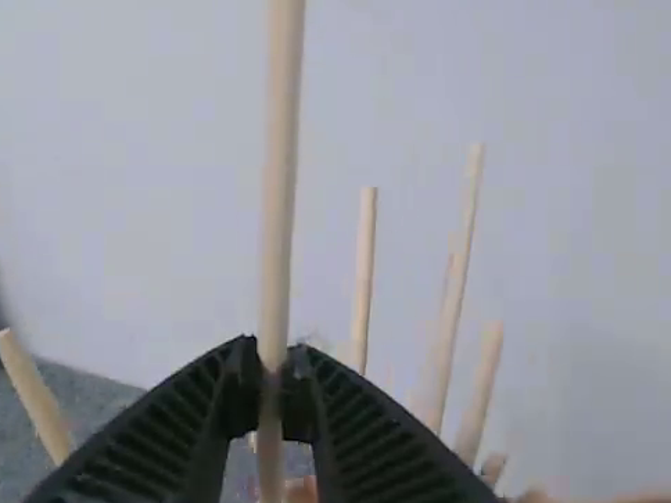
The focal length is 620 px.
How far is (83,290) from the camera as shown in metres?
0.442

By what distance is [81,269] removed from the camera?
43.3cm

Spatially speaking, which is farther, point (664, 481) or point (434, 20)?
point (664, 481)

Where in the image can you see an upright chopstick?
[280, 148]

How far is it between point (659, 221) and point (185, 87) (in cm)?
23.5

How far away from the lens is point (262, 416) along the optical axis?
0.415ft

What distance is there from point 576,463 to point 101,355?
1.083ft

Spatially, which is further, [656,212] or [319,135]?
[319,135]

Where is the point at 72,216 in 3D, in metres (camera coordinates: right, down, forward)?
(-0.175, -0.023, 0.411)

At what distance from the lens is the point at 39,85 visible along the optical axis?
36.8cm

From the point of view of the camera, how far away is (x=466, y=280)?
12.34 inches

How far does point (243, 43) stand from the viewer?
0.302 metres

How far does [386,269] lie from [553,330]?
0.087 m

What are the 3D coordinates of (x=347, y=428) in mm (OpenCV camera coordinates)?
(2, 29, 102)

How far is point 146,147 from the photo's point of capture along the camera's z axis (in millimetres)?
358

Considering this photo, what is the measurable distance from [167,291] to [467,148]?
224 millimetres

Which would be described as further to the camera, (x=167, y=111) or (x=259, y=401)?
(x=167, y=111)

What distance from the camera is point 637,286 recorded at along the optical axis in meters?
0.280
